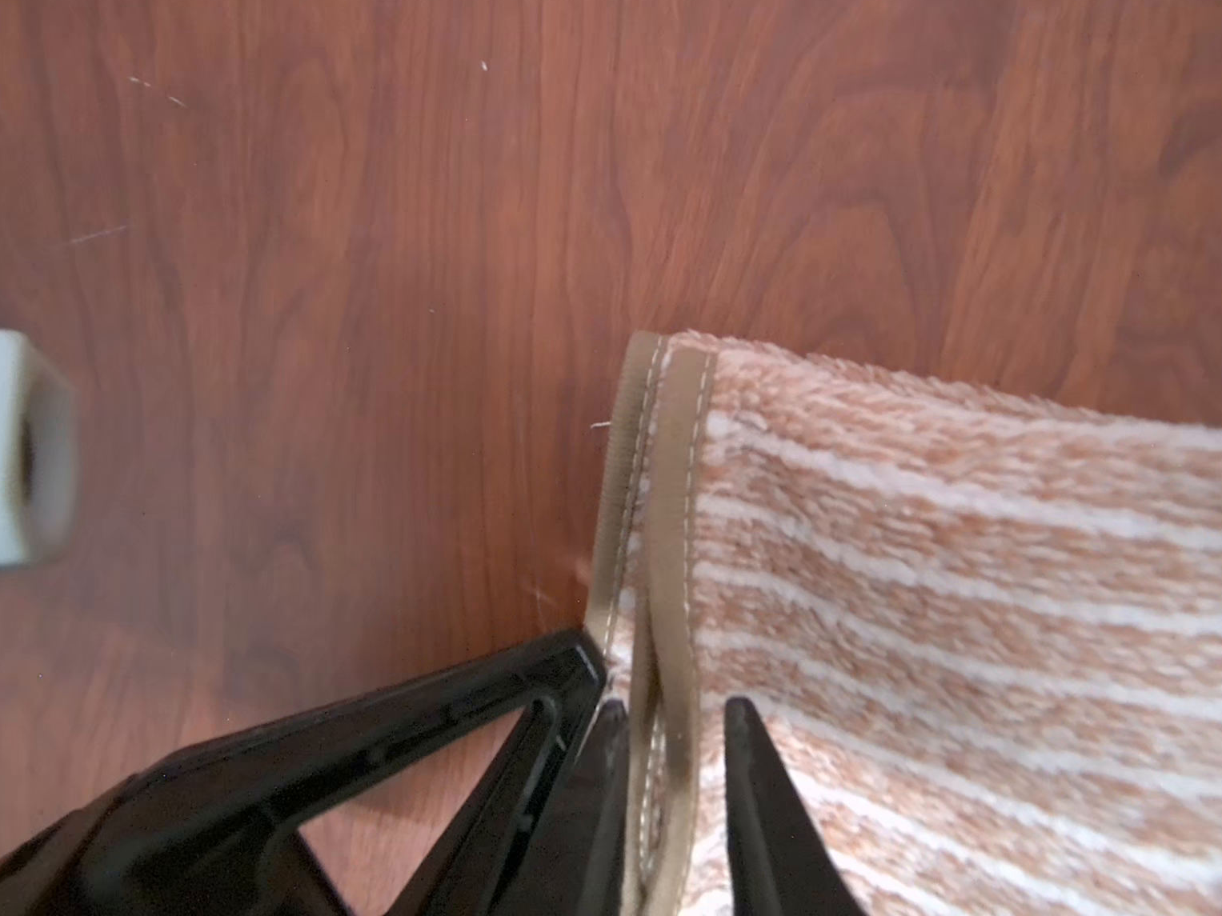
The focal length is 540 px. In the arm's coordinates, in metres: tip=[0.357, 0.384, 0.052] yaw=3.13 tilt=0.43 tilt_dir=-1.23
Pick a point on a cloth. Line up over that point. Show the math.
Cloth: pixel (983, 584)
Going straight down, the gripper lands at: (714, 664)
Gap right in the picture ≈ 0.056 m
Gap up in the picture ≈ 0.022 m
Picture right, in the arm's axes = (cos(yaw), sin(yaw)) = (cos(3.13), sin(3.13)) = (-1.000, 0.012)
Picture up, in the arm's axes = (-sin(yaw), cos(yaw)) = (-0.012, -1.000)
Move = gap right · picture right + gap up · picture up = 0.056 · (-1.000, 0.012) + 0.022 · (-0.012, -1.000) = (-0.056, -0.021) m
New position = tip + move = (0.357, 0.384) + (-0.056, -0.021) = (0.301, 0.363) m
Distance to move = √((-0.056)² + (-0.021)²) = 0.060 m
Lined up before moving (within 0.02 m)? 0.060 ≥ 0.02, so no
